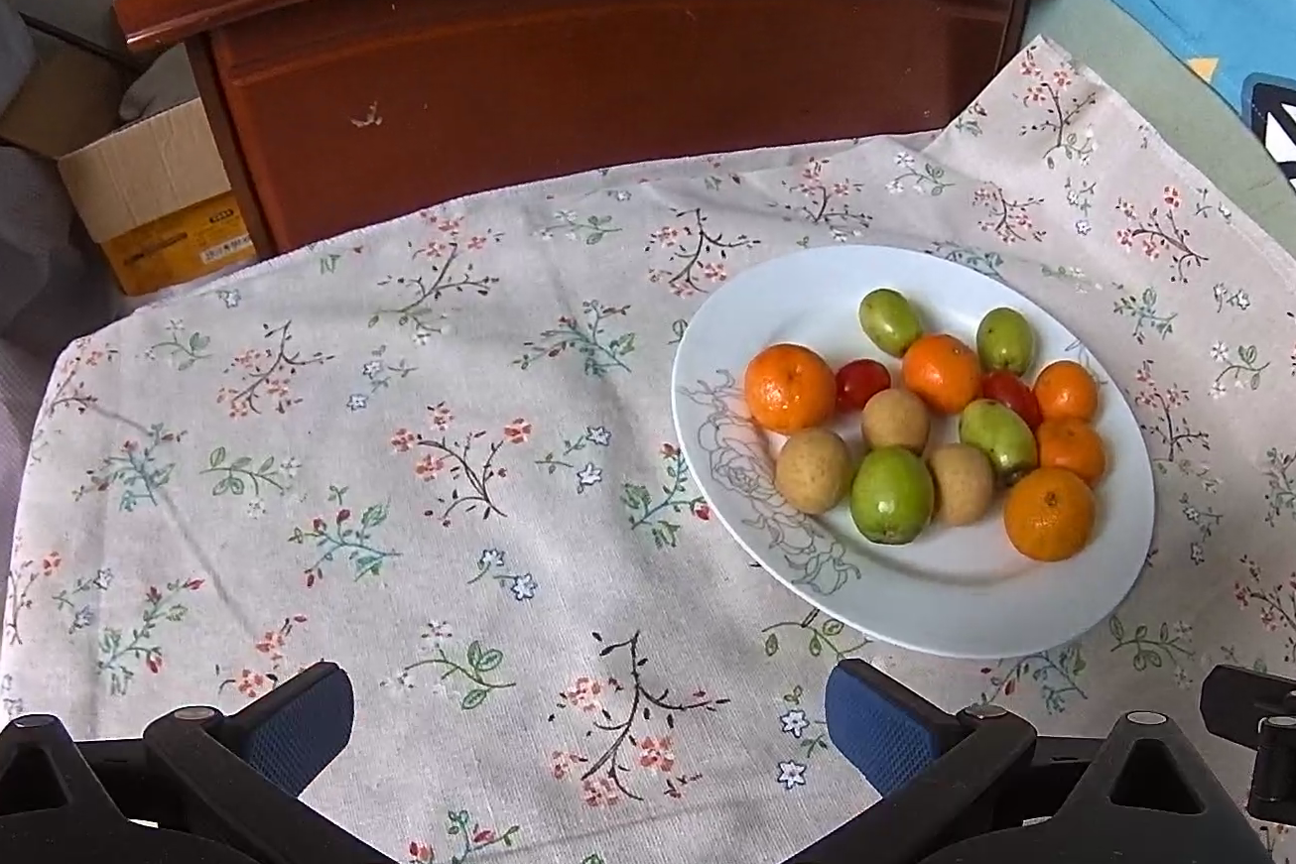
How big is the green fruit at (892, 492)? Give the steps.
Real span ~ 3.2 cm
Opposite edges: (892, 446), (892, 544)
Apparent span = 544 - 446 = 98 px
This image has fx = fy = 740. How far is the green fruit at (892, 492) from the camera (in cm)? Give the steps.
Depth = focal length * real span / apparent span = 740 * 3.2 / 98 = 24.2 cm
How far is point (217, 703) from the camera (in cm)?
22.1
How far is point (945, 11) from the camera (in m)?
0.320
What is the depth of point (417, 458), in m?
0.279
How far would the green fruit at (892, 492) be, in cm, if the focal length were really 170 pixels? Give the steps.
Depth = focal length * real span / apparent span = 170 * 3.2 / 98 = 5.6 cm
